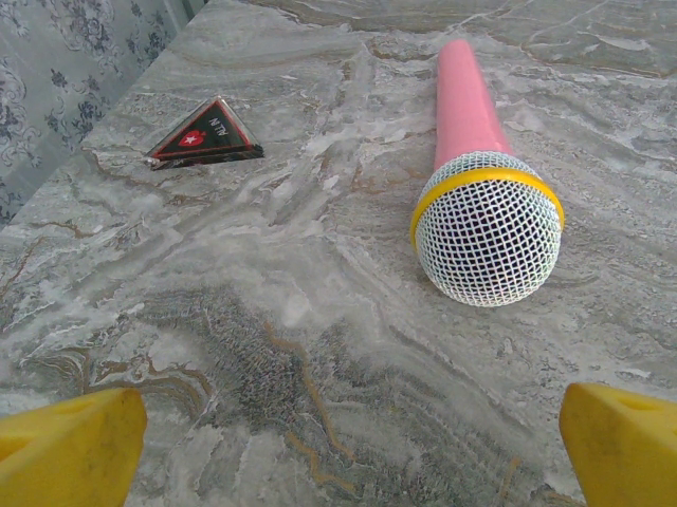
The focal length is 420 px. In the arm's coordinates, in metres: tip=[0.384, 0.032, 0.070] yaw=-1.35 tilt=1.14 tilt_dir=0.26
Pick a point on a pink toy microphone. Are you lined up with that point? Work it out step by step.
Pink toy microphone: pixel (488, 222)
Going straight down, the gripper lands at: (366, 466)
Offset right in the image ≈ 0.044 m
Offset up in the image ≈ 0.060 m
Image right, in the arm's axes = (cos(yaw), sin(yaw)) = (cos(-1.35), sin(-1.35)) = (0.219, -0.976)
Image up, in the arm's axes = (-sin(yaw), cos(yaw)) = (0.976, 0.219)
Move = offset right * image right + offset up * image up = 0.044 * (0.219, -0.976) + 0.060 * (0.976, 0.219) = (0.068, -0.030) m
Goal = tip + move = (0.384, 0.032) + (0.068, -0.030) = (0.452, 0.002) m
Length of the move = sqrt(0.068^2 + (-0.030)^2) = 0.074 m
Lined up (within 0.02 m)? 0.074 >= 0.02, so no
